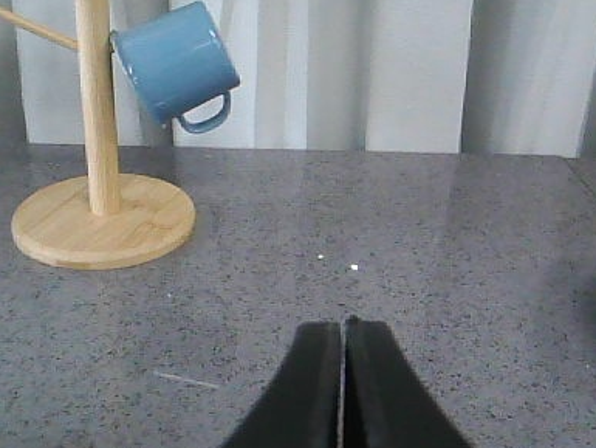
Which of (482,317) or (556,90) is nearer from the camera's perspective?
(482,317)

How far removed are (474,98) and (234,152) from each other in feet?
0.795

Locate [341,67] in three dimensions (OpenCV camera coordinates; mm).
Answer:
(41, -149, 717)

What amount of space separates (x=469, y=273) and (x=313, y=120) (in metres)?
0.254

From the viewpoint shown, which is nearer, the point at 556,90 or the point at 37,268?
the point at 37,268

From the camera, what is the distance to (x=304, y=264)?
0.558 meters

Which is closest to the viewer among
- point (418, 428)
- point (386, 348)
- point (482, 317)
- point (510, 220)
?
point (418, 428)

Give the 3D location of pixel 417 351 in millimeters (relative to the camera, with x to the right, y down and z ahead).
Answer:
(75, 79, 473)

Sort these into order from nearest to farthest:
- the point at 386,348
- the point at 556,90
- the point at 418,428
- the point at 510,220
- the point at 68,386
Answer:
the point at 418,428, the point at 386,348, the point at 68,386, the point at 510,220, the point at 556,90

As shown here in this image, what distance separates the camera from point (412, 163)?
72.5cm

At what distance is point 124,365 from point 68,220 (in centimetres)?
16.4

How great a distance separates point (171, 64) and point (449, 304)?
0.250 meters

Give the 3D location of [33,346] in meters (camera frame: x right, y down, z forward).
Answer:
(-0.156, 0.072, 0.467)

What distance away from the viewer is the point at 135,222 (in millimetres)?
578

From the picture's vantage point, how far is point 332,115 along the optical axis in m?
0.739

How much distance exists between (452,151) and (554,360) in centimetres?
32.4

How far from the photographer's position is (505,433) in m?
0.414

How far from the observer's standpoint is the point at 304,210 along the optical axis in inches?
24.93

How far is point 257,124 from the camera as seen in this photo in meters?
0.731

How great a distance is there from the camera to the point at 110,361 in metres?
0.457

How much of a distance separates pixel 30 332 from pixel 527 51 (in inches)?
19.64

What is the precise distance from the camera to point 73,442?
0.401 metres

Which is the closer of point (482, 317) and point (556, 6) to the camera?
point (482, 317)
